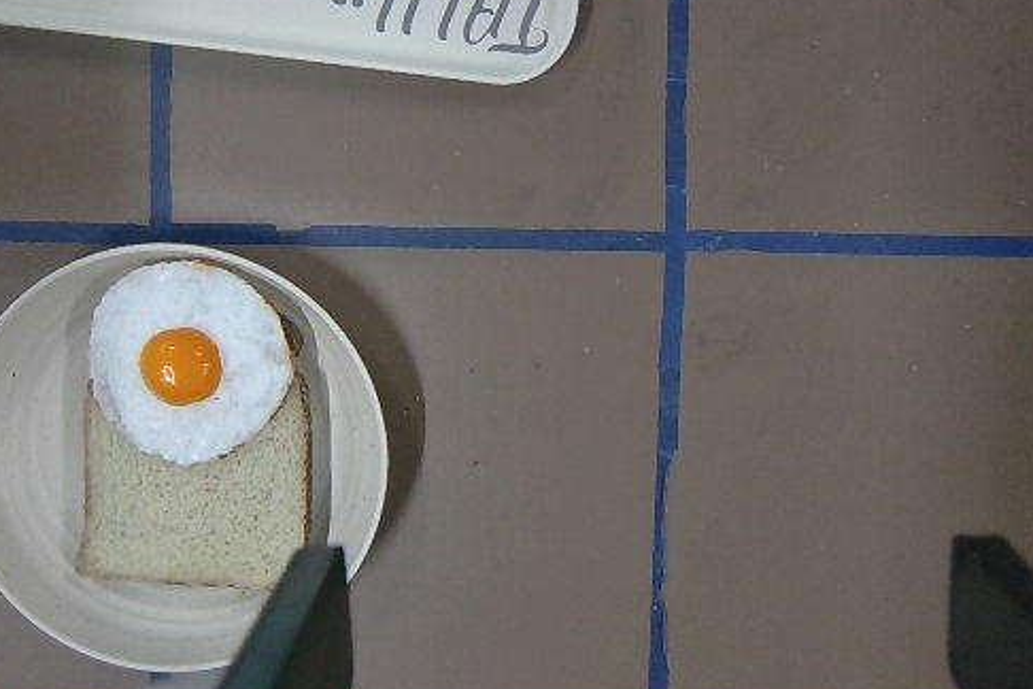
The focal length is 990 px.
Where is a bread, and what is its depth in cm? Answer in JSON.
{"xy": [228, 519], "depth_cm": 46.1}
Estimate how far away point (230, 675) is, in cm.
11.2
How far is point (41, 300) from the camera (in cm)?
45.0
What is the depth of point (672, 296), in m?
0.475
